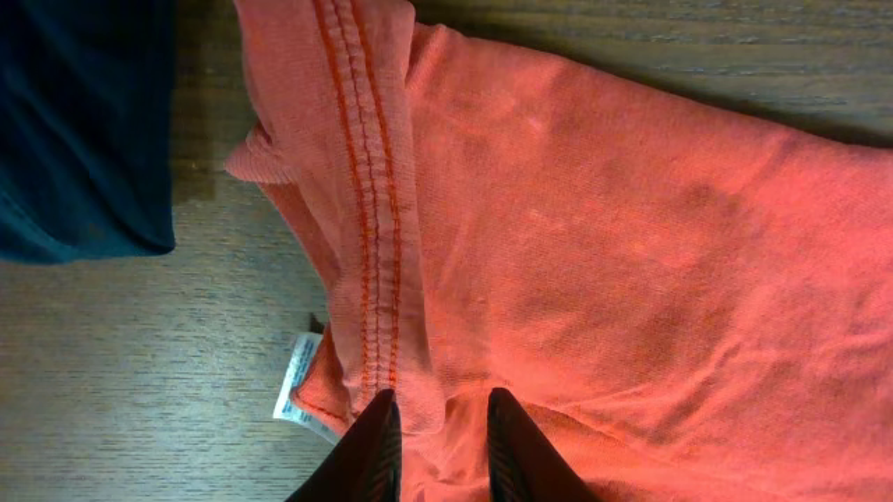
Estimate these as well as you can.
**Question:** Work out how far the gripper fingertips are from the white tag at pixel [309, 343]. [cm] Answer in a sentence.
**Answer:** The white tag at pixel [309, 343] sits 7.8 cm from the gripper's fingertips.

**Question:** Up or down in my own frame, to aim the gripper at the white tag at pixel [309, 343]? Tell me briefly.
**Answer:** The gripper should go down.

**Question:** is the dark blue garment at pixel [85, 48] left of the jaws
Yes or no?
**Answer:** Yes

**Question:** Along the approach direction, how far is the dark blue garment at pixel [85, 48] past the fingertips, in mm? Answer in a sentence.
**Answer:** To be level with the dark blue garment at pixel [85, 48], the gripper must still advance 30 mm.

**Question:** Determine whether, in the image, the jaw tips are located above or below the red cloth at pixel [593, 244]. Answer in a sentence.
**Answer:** The jaw tips appear below the red cloth at pixel [593, 244] in the image.

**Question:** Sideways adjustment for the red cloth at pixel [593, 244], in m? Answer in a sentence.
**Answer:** The arm's lateral step to align the jaws with the red cloth at pixel [593, 244] is 0.045 m right.

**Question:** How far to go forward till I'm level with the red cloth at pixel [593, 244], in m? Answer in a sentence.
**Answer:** Projected onto the approach axis, the distance from the fingertips to the red cloth at pixel [593, 244] comes to 0.055 m.

